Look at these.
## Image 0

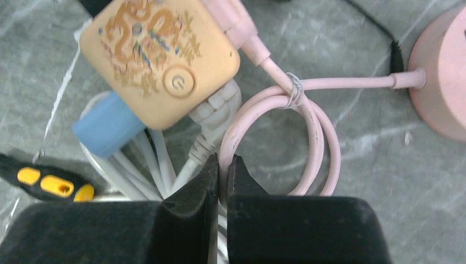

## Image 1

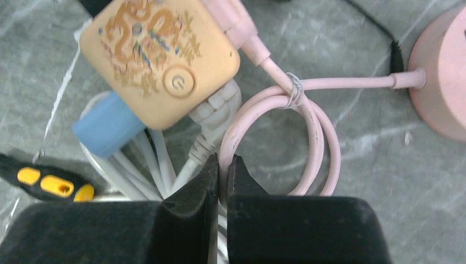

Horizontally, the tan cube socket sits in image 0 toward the left.
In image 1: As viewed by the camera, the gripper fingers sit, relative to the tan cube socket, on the right.
